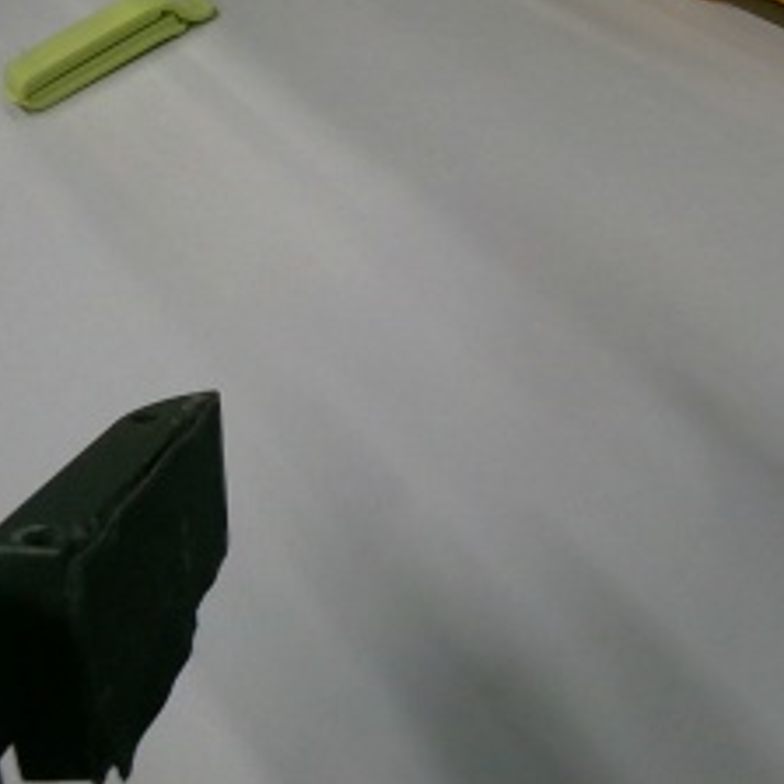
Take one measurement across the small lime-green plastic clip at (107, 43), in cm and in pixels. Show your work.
Physical size ≈ 1.6 cm
Edges: (92, 14), (119, 63)
Size in pixels = √((119 − 92)² + (63 − 14)²) = 56 px
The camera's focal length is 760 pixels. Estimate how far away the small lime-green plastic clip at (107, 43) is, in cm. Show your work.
Depth = focal length × physical size ÷ size in pixels = 760 × 1.6 ÷ 56 = 21.7 cm
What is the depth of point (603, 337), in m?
0.163
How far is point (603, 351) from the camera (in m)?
0.161
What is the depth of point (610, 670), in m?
0.127
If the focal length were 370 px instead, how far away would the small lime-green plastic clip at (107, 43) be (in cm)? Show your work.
Depth = focal length × physical size ÷ size in pixels = 370 × 1.6 ÷ 56 = 10.6 cm
